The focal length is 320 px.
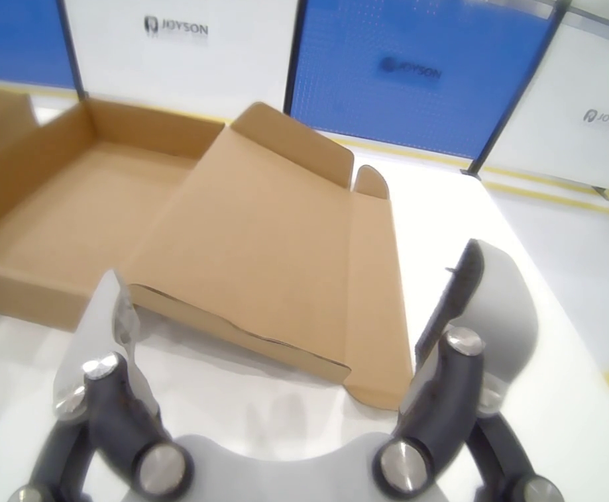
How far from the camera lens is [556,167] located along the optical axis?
2555mm

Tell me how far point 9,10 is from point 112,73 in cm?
72.5

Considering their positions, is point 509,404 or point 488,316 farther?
point 509,404

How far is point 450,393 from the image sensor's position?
0.073m

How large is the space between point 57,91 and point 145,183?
105.56 inches

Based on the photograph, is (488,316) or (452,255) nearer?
(488,316)

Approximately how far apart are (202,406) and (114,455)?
205 mm

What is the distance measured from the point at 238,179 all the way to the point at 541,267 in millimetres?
2106

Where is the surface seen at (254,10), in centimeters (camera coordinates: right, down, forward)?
(-30.6, -144.8, 189.2)

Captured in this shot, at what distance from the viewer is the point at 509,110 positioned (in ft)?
7.392

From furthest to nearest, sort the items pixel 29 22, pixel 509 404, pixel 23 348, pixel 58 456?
1. pixel 29 22
2. pixel 509 404
3. pixel 23 348
4. pixel 58 456

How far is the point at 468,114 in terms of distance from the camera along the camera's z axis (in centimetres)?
227.9

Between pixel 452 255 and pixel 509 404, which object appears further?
pixel 452 255

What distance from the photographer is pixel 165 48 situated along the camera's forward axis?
2.041 meters

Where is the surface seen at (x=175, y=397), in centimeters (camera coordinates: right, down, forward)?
(-10.4, 11.7, 24.7)

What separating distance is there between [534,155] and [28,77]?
387.5 cm

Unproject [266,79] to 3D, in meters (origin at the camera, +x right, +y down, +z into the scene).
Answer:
(-0.268, -1.163, 2.159)

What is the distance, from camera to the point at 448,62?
204.8 cm

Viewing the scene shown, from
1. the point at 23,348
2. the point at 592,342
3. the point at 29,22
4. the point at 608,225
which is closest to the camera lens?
the point at 23,348

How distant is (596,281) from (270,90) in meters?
2.407

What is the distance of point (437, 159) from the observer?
253.8 centimetres

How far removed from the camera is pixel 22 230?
336mm

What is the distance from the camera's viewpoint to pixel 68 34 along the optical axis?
197.9cm
